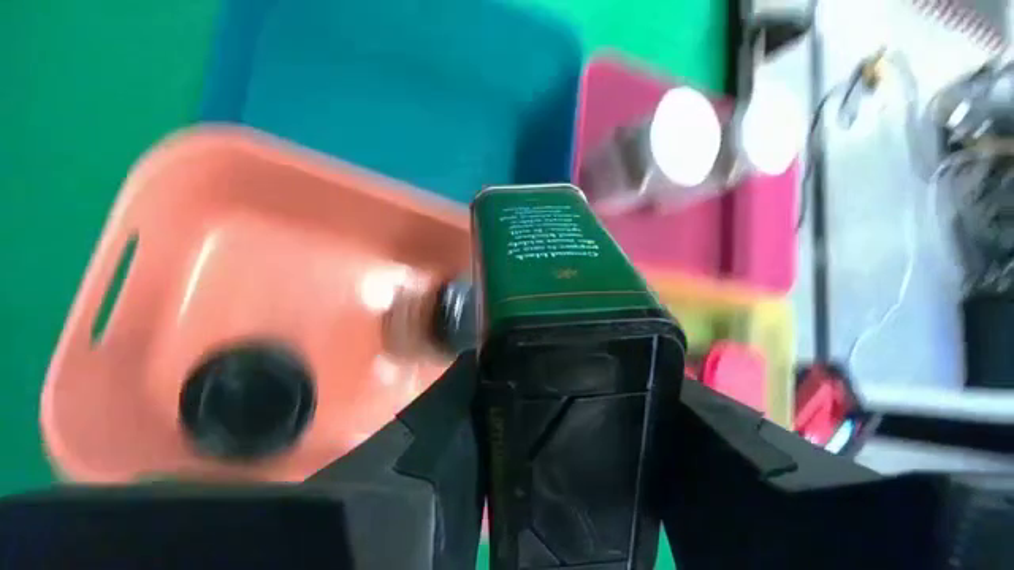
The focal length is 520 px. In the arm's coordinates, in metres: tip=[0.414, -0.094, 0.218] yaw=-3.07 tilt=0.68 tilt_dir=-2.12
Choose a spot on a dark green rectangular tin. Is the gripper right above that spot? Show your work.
Dark green rectangular tin: pixel (564, 301)
Where the gripper would land: (372, 378)
Error right in the image ≈ -0.016 m (as if seen from straight overhead; perspective puts the point's pixel right of the landing spot)
Error up in the image ≈ 0.010 m
Image right, in the arm's axes = (cos(yaw), sin(yaw)) = (cos(-3.07), sin(-3.07)) = (-0.997, -0.072)
Image up, in the arm's axes = (-sin(yaw), cos(yaw)) = (0.072, -0.997)
Move = error right × image right + error up × image up = -0.016 × (-0.997, -0.072) + 0.010 × (0.072, -0.997) = (0.017, -0.009) m
Goal = tip + move = (0.414, -0.094) + (0.017, -0.009) = (0.431, -0.103) m
Distance to move = √(0.017² + (-0.009)²) = 0.019 m
Lined up (within 0.02 m)? 0.019 < 0.02, so yes
